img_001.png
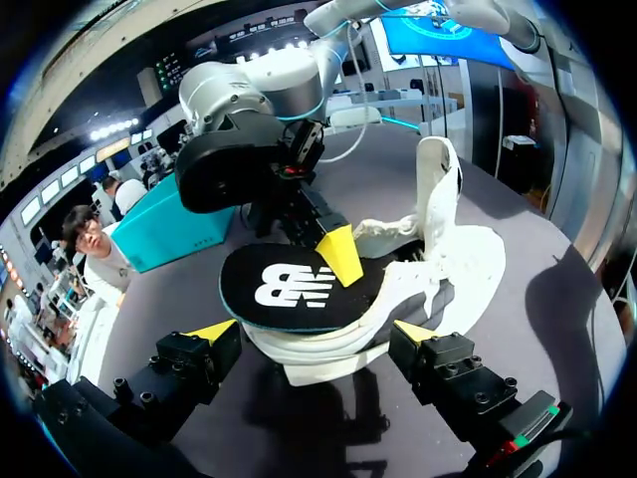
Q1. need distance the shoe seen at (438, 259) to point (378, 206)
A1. It comes to 254 mm.

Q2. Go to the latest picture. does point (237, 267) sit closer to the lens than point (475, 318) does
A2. Yes.

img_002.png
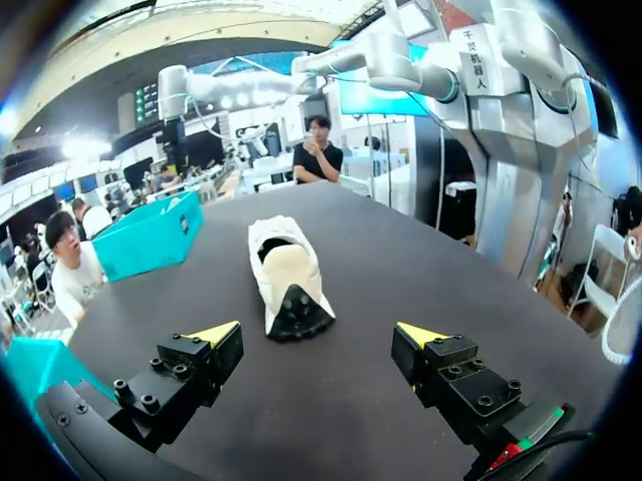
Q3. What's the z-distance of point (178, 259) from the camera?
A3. I'd estimate 462 mm.

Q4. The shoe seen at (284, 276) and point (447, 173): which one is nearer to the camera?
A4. The shoe seen at (284, 276) is nearer the lens.

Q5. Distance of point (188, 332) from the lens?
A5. About 265 mm.

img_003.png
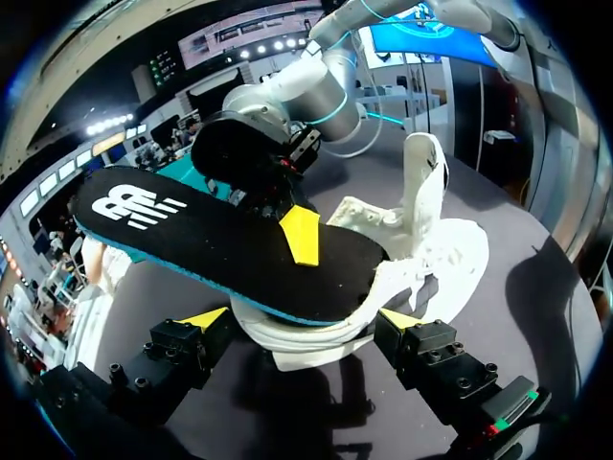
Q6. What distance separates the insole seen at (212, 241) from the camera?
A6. Around 100 mm.

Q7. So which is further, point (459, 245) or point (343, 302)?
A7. Point (459, 245) is further away.

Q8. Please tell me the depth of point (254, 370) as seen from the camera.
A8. Roughly 182 mm from the viewpoint.

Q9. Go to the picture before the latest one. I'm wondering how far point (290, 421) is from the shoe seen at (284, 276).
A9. 156 mm or so.

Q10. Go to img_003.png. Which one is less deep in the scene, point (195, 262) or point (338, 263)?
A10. point (195, 262)

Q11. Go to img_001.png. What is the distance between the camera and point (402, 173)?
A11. Close to 443 mm.

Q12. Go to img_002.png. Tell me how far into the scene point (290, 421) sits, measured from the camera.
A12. The camera is 154 mm from point (290, 421).

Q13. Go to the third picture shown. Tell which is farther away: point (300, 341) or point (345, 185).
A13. It's point (345, 185).

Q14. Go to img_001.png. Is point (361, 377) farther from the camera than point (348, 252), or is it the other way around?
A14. Point (361, 377), I'd say.

